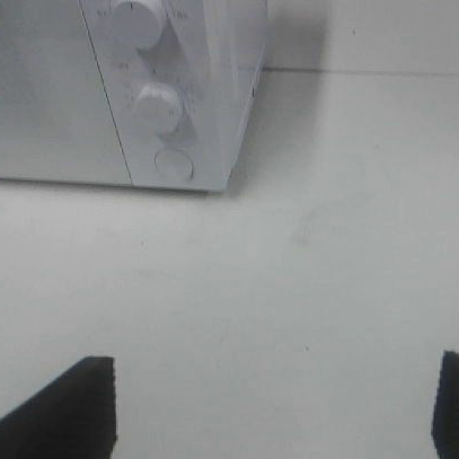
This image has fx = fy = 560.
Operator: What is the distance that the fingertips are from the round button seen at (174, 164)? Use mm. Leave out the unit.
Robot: 420
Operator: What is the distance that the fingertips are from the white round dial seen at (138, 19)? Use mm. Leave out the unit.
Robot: 355
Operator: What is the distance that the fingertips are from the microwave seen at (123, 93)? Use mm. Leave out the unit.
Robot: 401
